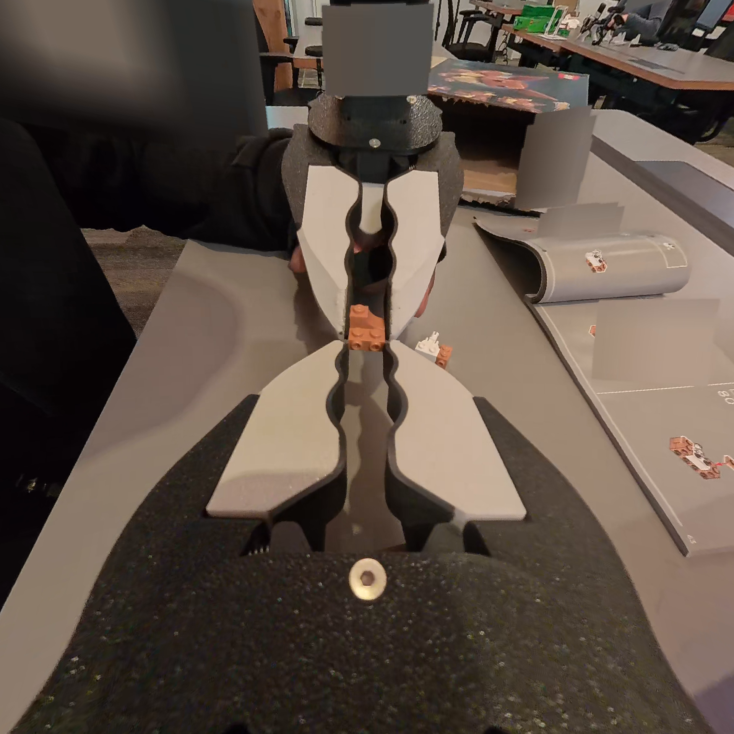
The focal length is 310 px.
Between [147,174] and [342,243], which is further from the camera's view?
[147,174]

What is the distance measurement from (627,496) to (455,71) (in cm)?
60.2

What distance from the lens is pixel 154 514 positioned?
6.2 centimetres

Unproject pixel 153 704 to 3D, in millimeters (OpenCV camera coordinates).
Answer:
(-26, 41, 38)

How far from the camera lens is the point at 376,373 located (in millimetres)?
220

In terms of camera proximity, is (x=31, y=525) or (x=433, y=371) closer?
(x=433, y=371)

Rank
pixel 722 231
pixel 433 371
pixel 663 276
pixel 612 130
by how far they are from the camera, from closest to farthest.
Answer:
1. pixel 433 371
2. pixel 663 276
3. pixel 722 231
4. pixel 612 130

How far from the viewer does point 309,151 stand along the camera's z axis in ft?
0.53

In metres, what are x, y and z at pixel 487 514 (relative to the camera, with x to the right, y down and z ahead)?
(0.025, 0.030, 0.064)

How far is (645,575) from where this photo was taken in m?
0.15

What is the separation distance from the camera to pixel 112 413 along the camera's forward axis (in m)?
0.20

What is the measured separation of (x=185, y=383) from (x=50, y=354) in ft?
0.24

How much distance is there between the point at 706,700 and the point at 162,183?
475 millimetres

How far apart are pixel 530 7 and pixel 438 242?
418.3 centimetres

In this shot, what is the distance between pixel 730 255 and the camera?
0.33 metres

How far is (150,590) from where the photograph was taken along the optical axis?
0.168ft

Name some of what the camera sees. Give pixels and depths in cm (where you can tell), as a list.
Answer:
- cardboard box [496,119]
- open booklet [595,258]: 24.6 cm

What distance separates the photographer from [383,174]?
6.85 inches
